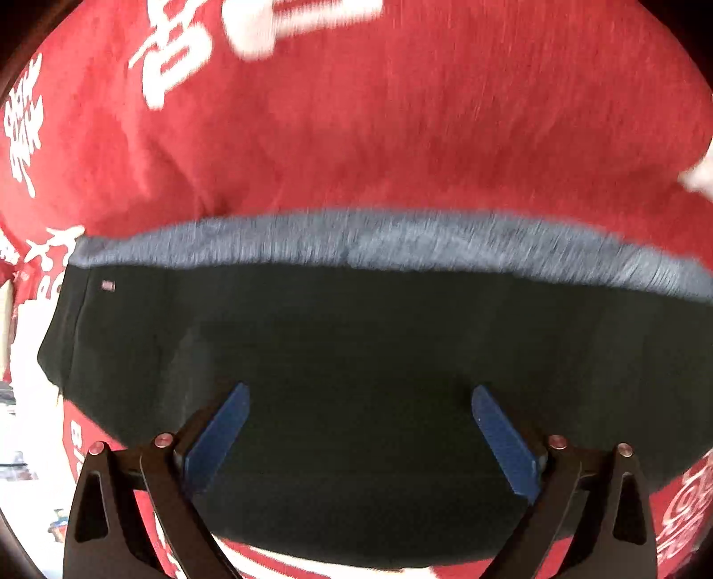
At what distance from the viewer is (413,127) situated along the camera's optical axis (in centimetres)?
11.4

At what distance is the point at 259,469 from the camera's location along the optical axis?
0.114 metres

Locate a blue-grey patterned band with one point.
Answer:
[357,243]

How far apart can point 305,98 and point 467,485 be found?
20.5cm

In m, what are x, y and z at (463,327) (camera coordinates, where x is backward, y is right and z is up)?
(-0.122, 0.049, -0.011)

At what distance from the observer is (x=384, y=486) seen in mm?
107

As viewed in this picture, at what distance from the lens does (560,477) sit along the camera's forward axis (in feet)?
0.158

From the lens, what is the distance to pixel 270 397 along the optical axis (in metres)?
0.123

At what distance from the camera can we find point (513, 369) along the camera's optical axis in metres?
0.112

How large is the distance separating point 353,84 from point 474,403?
0.520 ft

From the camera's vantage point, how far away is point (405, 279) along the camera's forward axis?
130mm

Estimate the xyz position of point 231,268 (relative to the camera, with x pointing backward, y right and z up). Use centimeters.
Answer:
(-14.5, -7.2, 2.0)

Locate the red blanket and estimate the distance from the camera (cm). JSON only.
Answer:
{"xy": [401, 112], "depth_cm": 11.0}

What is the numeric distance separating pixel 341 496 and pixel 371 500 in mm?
15

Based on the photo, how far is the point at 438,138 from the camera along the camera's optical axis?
115 millimetres

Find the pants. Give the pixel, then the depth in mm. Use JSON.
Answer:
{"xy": [357, 365], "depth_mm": 123}

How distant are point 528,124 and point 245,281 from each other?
174 mm
